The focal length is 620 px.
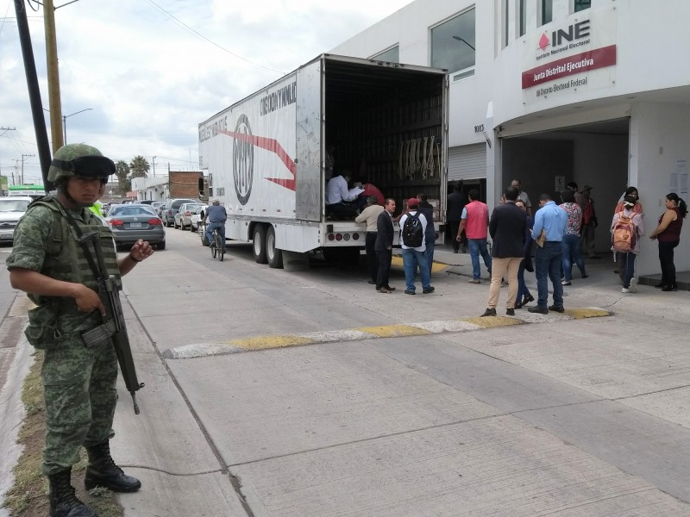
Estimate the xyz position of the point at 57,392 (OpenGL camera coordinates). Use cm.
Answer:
(-141, -66, -302)

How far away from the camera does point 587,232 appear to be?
15016mm

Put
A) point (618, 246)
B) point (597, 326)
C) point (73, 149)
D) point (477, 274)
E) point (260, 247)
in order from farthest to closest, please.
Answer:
1. point (260, 247)
2. point (477, 274)
3. point (618, 246)
4. point (597, 326)
5. point (73, 149)

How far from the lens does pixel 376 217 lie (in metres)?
11.7

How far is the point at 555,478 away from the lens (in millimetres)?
3783

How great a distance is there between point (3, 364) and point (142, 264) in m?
8.79

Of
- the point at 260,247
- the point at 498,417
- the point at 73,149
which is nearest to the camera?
the point at 73,149

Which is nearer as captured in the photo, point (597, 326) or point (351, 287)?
point (597, 326)

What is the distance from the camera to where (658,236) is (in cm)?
1053

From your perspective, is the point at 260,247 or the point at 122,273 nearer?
the point at 122,273

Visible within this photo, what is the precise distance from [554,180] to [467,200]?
7.52 feet

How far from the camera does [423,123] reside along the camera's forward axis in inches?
515

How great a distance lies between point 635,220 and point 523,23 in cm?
519

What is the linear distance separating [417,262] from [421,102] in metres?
4.09

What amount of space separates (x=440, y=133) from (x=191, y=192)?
31.6 metres

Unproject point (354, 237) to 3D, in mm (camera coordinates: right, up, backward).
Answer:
(173, 404, -11805)

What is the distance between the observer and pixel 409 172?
537 inches

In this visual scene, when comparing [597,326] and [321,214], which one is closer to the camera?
[597,326]

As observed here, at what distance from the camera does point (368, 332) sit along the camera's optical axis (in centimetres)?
774

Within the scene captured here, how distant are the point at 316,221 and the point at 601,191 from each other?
8757mm

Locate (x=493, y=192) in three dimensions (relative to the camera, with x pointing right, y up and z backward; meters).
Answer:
(3.74, 1.66, -15.52)

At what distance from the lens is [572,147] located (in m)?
16.3

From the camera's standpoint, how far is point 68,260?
3.09m
